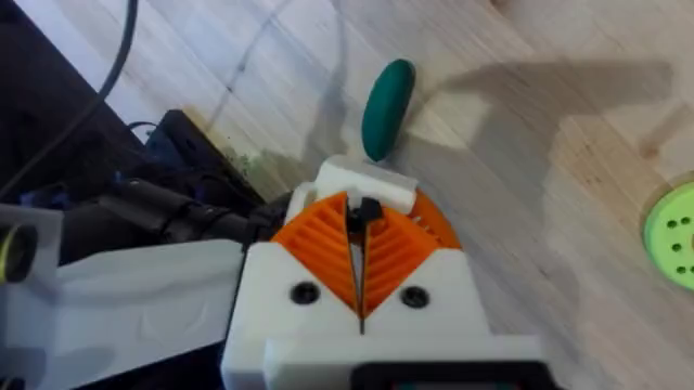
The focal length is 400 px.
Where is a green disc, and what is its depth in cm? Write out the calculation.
Location: (668, 228)
Edge pixels: (668, 193), (668, 277)
Span in the image = 277 − 193 = 84 px
Actual span ≈ 6.7 cm
Distance = focal length × actual span / span in the image = 400 × 6.7 / 84 = 31.9 cm
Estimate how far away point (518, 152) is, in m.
0.341
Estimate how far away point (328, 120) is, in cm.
38.8
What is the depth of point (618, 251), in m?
0.335
